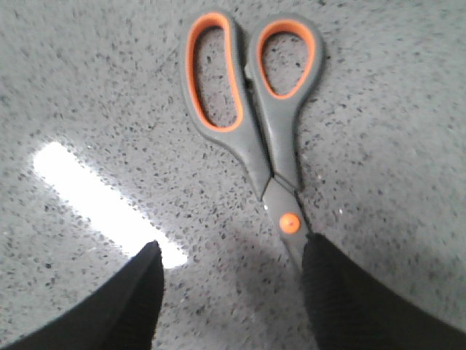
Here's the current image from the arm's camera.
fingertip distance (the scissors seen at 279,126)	88 mm
